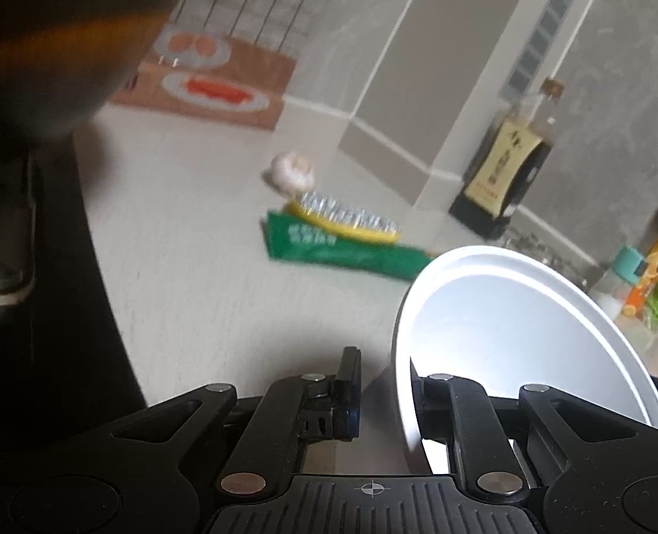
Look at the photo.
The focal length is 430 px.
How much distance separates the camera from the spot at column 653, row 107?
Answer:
about 517 mm
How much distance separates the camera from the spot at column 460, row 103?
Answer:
about 572 mm
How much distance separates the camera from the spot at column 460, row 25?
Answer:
about 561 mm
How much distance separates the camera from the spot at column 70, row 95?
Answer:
about 144 mm
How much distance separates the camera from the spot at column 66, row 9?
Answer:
about 105 mm
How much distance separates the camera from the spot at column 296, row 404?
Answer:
about 90 mm
